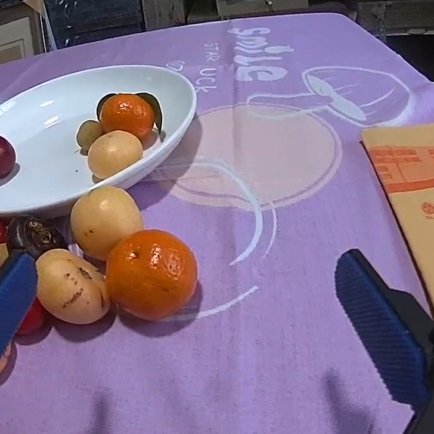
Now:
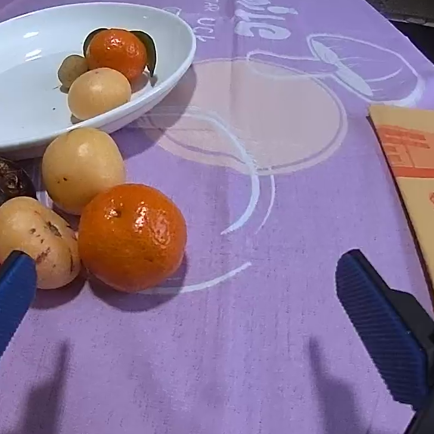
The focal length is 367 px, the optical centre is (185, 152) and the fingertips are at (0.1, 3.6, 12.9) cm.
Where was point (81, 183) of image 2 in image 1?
[105, 234]
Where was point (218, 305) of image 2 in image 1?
[231, 325]
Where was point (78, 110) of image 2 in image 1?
[98, 171]
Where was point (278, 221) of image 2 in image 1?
[281, 249]
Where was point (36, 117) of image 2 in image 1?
[61, 179]
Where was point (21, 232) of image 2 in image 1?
[58, 277]
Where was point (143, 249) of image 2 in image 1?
[159, 282]
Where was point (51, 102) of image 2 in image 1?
[73, 165]
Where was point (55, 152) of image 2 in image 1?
[80, 209]
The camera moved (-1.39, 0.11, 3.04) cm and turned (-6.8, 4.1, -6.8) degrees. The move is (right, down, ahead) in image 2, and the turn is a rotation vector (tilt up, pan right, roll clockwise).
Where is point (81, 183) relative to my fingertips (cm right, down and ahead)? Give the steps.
In image 1: (105, 234)
Lens distortion: small
With the camera's turn undone = (105, 234) rotated by (6.8, -4.1, 6.8) degrees = (72, 179)
Disparity in x = 72 - 81 = -9 px, too small to triangulate
Depth by eye ≈ 17.3 cm
Right of the camera = (x - centre x) · depth / focal length = (81 - 185) · 17.3 / 367 = -4.9 cm
Down from the camera = (y - centre y) · depth / focal length = (183 - 152) · 17.3 / 367 = 1.5 cm
From the fingertips = (right, down, depth) - fingertips = (-4.9, 1.5, 17.3) - (0.1, 3.6, 12.9) = (-5.0, -2.1, 4.4) cm
Between the fingers? no
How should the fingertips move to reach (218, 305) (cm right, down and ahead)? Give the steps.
In image 1: (231, 325)
Lens distortion: large, but it mostly cancels out here
With the camera's turn undone = (231, 325) rotated by (6.8, -4.1, 6.8) degrees = (186, 276)
Disparity in x = 186 - 218 = -32 px
Pixels from centre = 186 - 185 = 1 px
Depth = (focal length · move right - pixels from centre · move ahead) / disparity = (367 · (-1.39) - 1 · 3.04) / (-32) = (-510.13 - 3.04) / (-32) = -513.17 / (-32) = 16.0 cm
Right of the camera ≈ 1.6 cm
Down from the camera ≈ 7.1 cm
From the fingertips = (right, down, depth) - fingertips = (1.6, 7.1, 16.0) - (0.1, 3.6, 12.9) = (1.5, 3.5, 3.1) cm
Between the fingers? no
